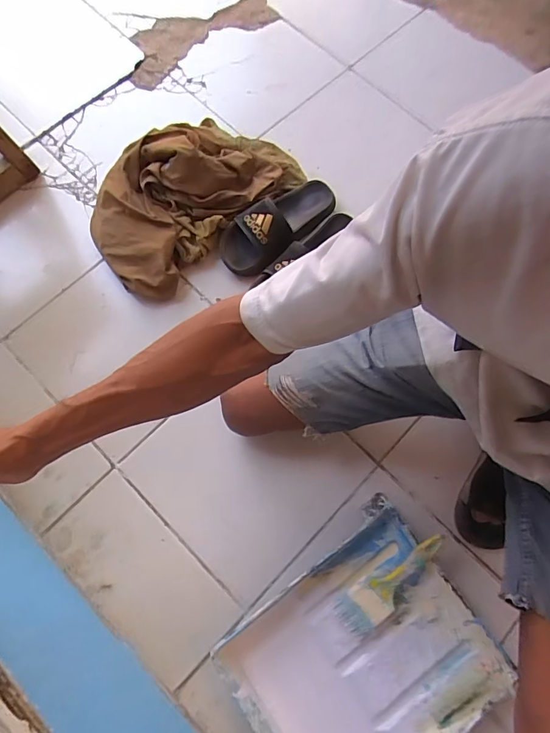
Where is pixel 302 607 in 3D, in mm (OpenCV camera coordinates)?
(42, 372, 664)

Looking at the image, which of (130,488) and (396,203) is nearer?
(396,203)

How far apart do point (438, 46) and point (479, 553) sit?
1.146 m

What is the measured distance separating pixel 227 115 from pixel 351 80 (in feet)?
0.968

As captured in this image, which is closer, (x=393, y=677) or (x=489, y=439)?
(x=489, y=439)

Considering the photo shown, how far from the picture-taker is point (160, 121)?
987 mm

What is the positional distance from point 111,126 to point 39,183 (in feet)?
0.716

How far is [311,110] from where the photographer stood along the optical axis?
97.2cm

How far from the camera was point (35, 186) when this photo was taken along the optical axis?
87.5 cm

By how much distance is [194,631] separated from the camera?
0.679 metres

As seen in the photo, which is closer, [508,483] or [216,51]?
[508,483]

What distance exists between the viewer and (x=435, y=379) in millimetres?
522

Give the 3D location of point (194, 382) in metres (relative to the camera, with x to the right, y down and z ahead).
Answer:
(-0.075, 0.015, 0.399)

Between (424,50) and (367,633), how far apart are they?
1247 millimetres

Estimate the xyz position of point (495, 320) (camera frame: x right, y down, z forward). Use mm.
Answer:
(152, -32, 296)

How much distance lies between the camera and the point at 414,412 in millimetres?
614

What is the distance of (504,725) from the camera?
25.28 inches

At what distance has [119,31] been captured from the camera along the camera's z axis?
0.990 m

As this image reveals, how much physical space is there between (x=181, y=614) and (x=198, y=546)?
117 mm

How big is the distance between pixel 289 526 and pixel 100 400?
0.528m

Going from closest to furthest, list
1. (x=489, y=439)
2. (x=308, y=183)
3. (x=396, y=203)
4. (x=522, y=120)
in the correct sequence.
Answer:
(x=522, y=120), (x=396, y=203), (x=489, y=439), (x=308, y=183)

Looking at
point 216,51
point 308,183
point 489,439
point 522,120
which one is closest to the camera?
point 522,120

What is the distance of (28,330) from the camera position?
795mm
